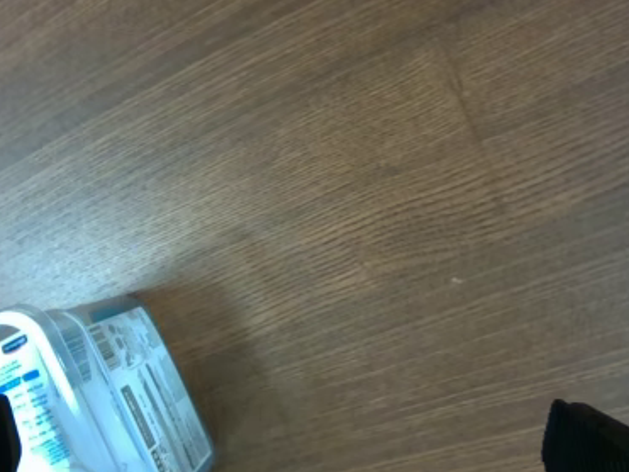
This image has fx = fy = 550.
In the gripper's forward direction, the gap from the tips to the container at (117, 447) measures 4.1 inches.
With the gripper as reference, the container sits to the left.
For the jaws to point directly at the container, the camera frame direction is down.
